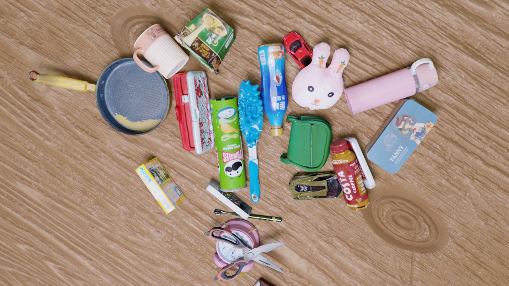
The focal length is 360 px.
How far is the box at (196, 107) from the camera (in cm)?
90.1
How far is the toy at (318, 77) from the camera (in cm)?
85.5
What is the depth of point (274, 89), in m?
0.849
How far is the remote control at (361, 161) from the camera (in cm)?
89.5
